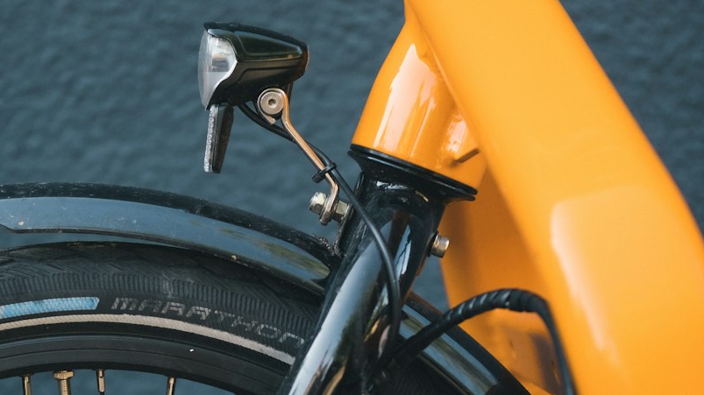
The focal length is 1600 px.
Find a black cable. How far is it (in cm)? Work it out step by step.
Pixel: (374, 236)
Opposite edges: (322, 151), (398, 335)
Apparent span = √((398 - 322)² + (335 - 151)²) = 199 px
Real span ≈ 8.7 cm
Distance from the camera = focal length · real span / apparent span = 1600 · 8.7 / 199 = 69.9 cm
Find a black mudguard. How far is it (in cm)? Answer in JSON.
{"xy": [288, 267], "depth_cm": 73.3}
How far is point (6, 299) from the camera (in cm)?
73.3
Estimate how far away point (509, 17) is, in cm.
68.0
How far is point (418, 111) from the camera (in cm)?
72.9
